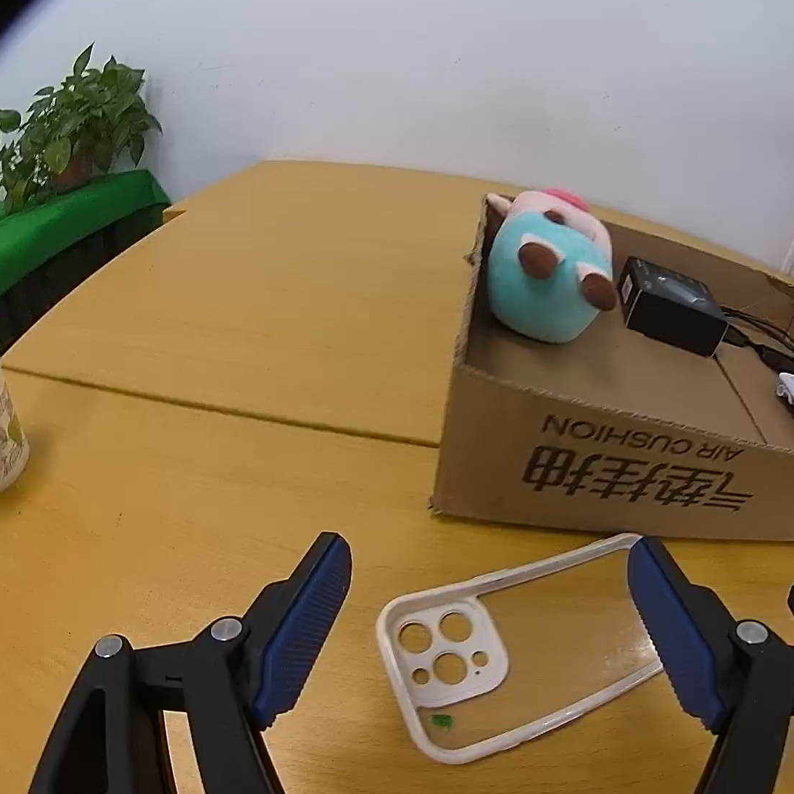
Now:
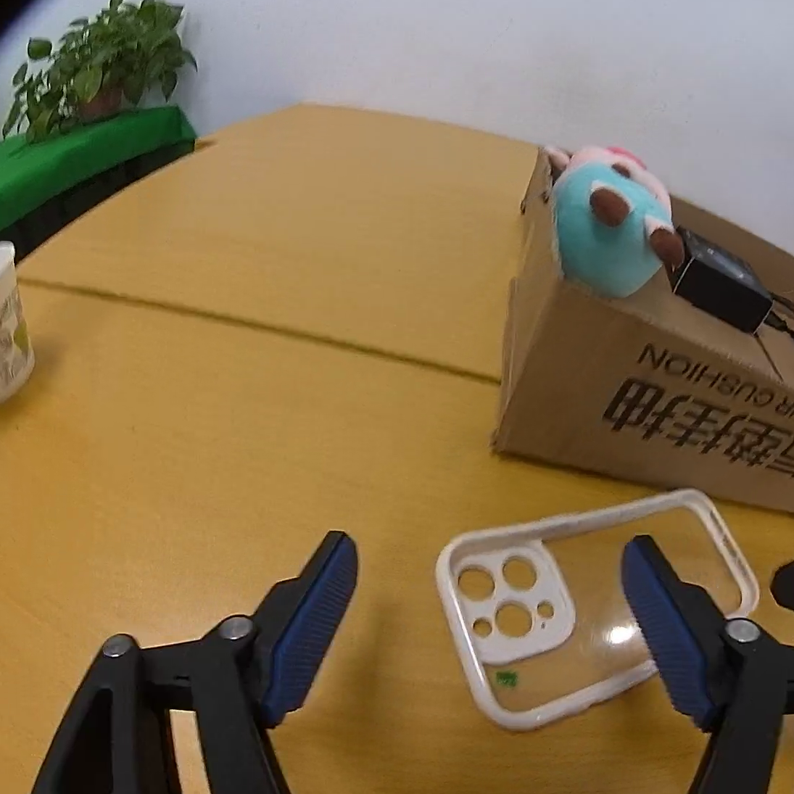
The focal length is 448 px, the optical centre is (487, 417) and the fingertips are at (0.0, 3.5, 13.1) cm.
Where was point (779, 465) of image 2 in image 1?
[718, 501]
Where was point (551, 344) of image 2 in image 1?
[457, 422]
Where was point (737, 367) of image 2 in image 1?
[645, 424]
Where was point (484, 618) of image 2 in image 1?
[423, 668]
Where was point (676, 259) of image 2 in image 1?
[611, 302]
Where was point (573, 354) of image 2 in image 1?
[479, 429]
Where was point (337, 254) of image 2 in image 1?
[295, 328]
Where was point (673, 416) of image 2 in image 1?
[591, 473]
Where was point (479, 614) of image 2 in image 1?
[417, 665]
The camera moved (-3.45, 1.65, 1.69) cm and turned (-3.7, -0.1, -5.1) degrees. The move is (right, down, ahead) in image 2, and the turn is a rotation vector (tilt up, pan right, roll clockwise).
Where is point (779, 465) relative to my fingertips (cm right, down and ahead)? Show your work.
Match in image 1: (718, 501)
Lens distortion: too large to triangulate
Depth ≈ 19.5 cm
Right of the camera ≈ 15.1 cm
Down from the camera ≈ 2.5 cm
Offset = (right, down, depth) - fingertips = (15.1, 2.5, 19.5) - (0.0, 3.5, 13.1) = (15.1, -1.0, 6.4) cm
Between the fingers? no
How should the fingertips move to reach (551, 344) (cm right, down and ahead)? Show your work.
Match in image 1: (457, 422)
Lens distortion: small
With the camera's turn undone = (457, 422) rotated by (3.7, 0.1, 5.1) degrees = (459, 390)
Shift in x = 459 - 551 = -92 px
Pixels from centre = 459 - 487 = -28 px
Depth = (focal length * move right - pixels from centre * move ahead) / shift = (448 * (-3.45) - (-28) * 1.69) / (-92) = (-1545.6 - (-47.32)) / (-92) = -1498.28 / (-92) = 16.3 cm
Right of the camera = (x - centre x) * depth / focal length = (551 - 487) * 16.3 / 448 = 2.3 cm
Down from the camera = (y - centre y) * depth / focal length = (344 - 417) * 16.3 / 448 = -2.7 cm
Offset = (right, down, depth) - fingertips = (2.3, -2.7, 16.3) - (0.0, 3.5, 13.1) = (2.3, -6.2, 3.2) cm
Between the fingers? no
